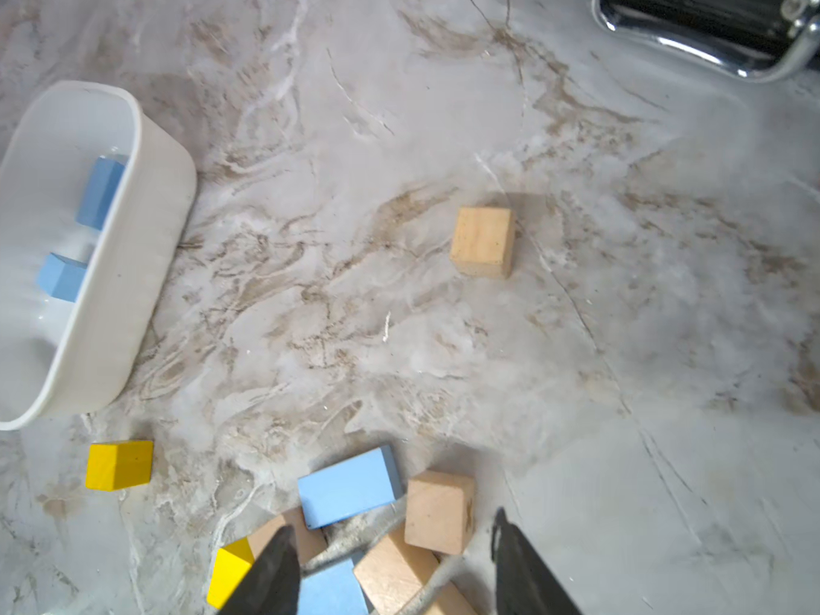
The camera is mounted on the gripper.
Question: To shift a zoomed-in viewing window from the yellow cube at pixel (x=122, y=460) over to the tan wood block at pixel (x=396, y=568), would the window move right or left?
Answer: right

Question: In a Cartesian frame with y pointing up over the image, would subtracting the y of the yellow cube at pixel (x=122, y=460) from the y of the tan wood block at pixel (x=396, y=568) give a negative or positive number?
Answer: negative

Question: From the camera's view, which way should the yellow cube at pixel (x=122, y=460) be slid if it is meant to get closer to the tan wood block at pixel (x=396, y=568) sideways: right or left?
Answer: right

